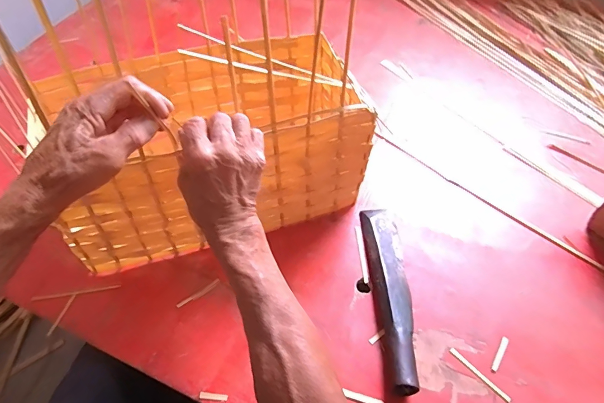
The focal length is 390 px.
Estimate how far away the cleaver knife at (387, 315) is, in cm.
52.7
